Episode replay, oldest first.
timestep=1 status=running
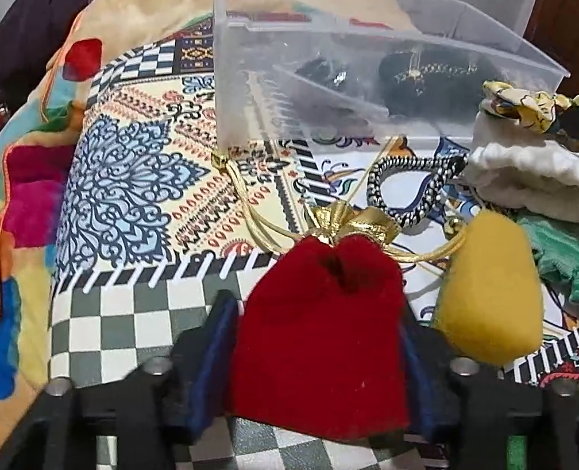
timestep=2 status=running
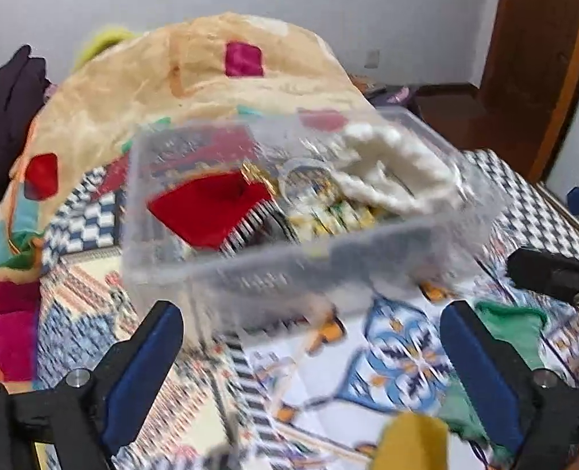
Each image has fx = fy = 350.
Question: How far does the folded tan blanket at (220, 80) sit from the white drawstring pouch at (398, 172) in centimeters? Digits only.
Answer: 53.6

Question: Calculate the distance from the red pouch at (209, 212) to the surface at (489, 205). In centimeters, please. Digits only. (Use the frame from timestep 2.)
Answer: 18.9

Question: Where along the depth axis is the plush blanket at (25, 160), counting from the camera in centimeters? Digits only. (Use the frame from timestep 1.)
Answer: 35.4

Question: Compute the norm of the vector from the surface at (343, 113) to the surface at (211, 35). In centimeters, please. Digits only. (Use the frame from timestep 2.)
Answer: 50.9

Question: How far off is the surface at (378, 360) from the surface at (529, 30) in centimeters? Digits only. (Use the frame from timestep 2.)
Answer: 216.7

